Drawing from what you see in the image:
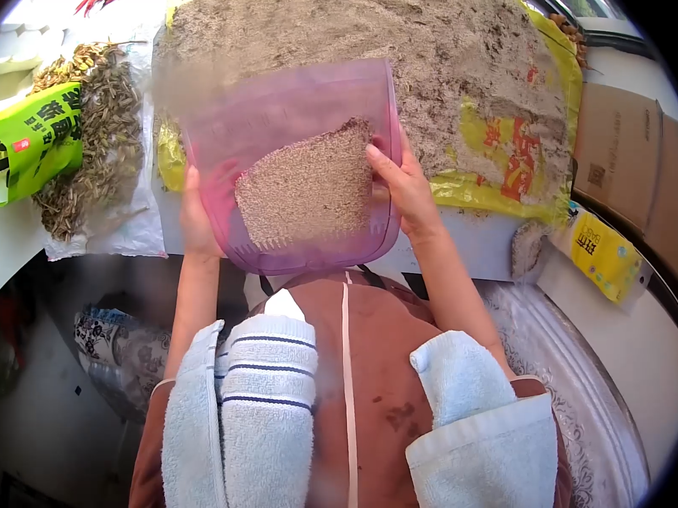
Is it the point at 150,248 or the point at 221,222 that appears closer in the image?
the point at 221,222

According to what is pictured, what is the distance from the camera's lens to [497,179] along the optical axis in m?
0.501

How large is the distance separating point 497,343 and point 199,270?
1.313 ft

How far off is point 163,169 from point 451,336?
19.41 inches

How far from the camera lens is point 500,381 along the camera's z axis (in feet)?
0.437

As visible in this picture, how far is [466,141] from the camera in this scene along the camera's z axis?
461 millimetres

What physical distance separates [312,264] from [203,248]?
0.501 feet

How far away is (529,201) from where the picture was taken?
21.30 inches

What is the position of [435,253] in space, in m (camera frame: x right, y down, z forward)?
(0.112, -0.001, 0.287)

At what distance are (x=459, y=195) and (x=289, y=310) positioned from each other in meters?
0.447

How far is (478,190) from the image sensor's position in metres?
0.507

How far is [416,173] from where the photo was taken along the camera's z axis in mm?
269

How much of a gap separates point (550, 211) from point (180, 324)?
86.9cm

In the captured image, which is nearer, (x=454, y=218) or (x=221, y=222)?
(x=221, y=222)

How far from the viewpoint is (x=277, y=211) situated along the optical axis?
35.7cm

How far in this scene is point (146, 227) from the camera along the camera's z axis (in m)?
0.439

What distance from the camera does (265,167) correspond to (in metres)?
0.330

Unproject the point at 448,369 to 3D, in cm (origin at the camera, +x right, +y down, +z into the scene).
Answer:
(7.3, 7.4, 14.9)

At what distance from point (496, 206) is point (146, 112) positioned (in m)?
0.757

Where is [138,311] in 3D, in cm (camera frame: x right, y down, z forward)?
(-104.2, 29.1, 104.0)
